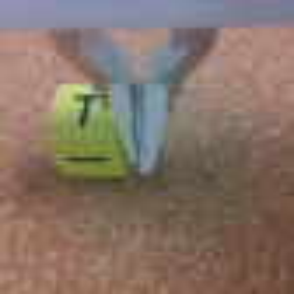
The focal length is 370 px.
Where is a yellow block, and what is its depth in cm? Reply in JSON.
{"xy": [82, 134], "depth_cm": 16.7}
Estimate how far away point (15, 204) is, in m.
0.182
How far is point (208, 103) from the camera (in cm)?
22.0
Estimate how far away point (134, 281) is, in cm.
15.9
